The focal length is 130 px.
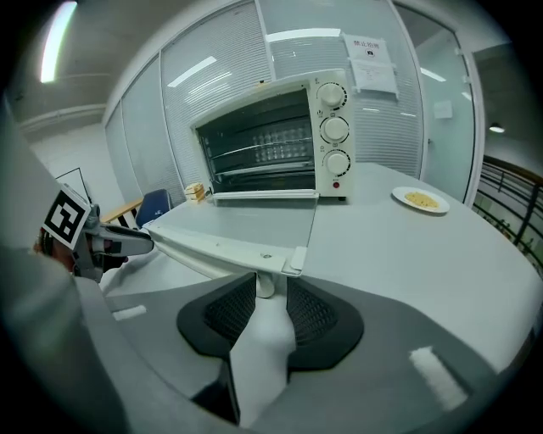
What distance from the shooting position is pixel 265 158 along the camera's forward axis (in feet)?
1.685

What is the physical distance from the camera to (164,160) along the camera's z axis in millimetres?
1063

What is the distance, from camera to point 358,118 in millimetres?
609

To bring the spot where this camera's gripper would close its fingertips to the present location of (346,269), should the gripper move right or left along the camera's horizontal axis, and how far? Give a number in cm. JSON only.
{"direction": "right", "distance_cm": 9.2}

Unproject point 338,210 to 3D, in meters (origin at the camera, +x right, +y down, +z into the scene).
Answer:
(0.136, -0.005, 0.241)

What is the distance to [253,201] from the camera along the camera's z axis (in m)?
0.354

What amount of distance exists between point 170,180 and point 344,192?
63.26 inches

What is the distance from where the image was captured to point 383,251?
132 mm

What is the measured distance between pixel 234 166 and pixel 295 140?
0.247 metres

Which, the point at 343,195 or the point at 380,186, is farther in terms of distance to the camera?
the point at 380,186

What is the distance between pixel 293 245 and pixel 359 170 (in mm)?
552

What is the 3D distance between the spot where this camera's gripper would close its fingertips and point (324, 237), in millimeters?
116

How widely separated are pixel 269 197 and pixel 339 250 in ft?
0.659

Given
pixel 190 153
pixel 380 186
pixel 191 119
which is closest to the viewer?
pixel 380 186

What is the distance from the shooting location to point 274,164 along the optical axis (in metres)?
0.312

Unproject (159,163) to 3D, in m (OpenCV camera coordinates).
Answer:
(-1.258, -0.557, 1.093)

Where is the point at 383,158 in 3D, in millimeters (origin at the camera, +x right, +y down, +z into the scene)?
(777, -382, 675)

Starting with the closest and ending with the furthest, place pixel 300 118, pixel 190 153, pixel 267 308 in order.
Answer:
pixel 267 308, pixel 300 118, pixel 190 153

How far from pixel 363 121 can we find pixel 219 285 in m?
1.040

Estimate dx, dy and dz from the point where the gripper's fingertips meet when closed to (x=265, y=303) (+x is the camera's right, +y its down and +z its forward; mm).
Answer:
(0, 47, 17)

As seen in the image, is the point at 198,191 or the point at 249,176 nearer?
the point at 249,176

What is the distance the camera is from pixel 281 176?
372 mm

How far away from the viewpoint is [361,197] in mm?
275

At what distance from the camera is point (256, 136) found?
1.546 ft

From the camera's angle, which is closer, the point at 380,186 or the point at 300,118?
the point at 380,186

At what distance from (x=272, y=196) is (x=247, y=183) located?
14.0 centimetres

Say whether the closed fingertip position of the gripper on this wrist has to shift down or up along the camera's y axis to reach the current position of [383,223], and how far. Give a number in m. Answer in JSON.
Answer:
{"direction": "up", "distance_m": 0.035}
